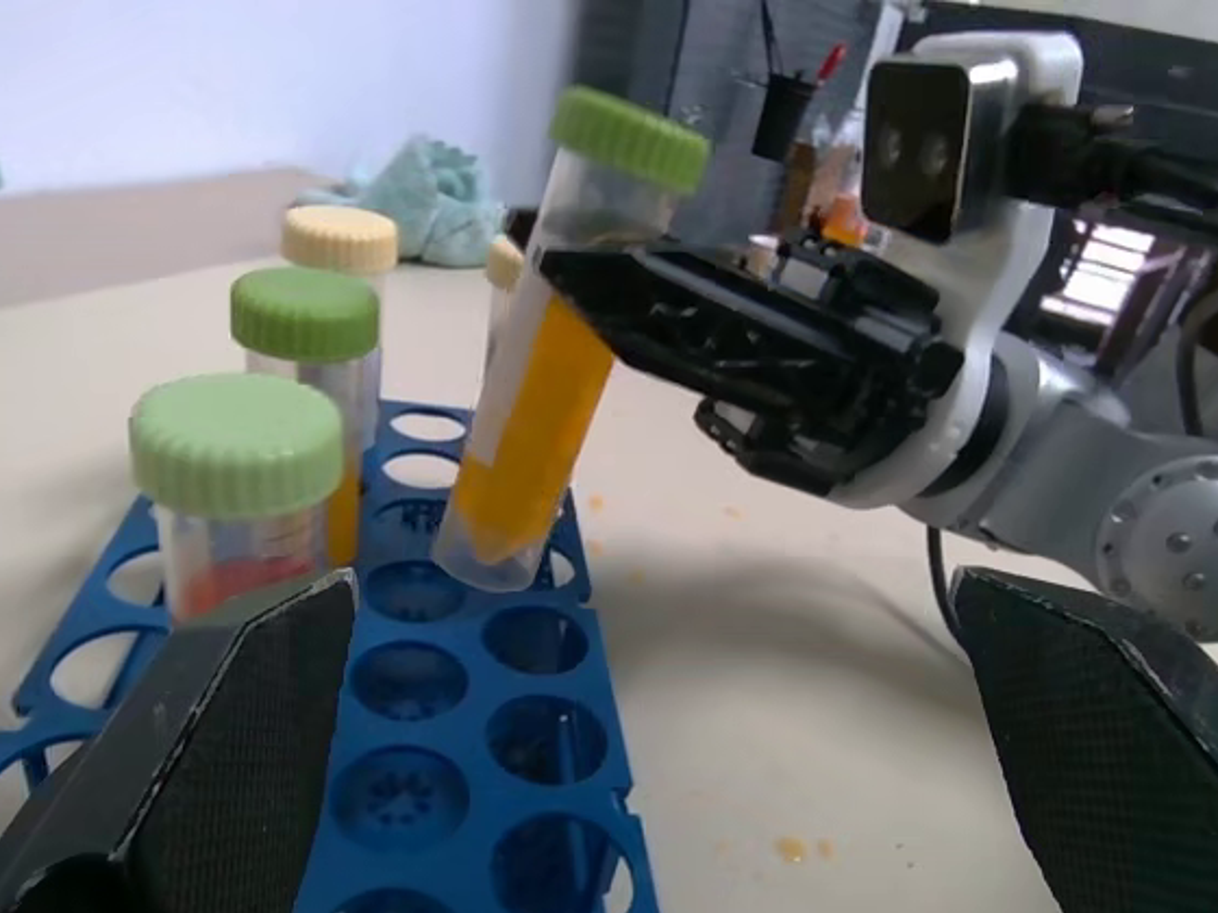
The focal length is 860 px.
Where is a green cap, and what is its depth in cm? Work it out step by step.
Location: (231, 446)
Edge pixels: (131, 446), (342, 446)
Size in pixels = 342 − 131 = 211 px
Physical size ≈ 3.4 cm
Distance = focal length × physical size ÷ size in pixels = 860 × 3.4 ÷ 211 = 13.9 cm
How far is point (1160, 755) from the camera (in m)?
0.07
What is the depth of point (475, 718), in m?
0.19
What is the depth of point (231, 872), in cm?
6.9
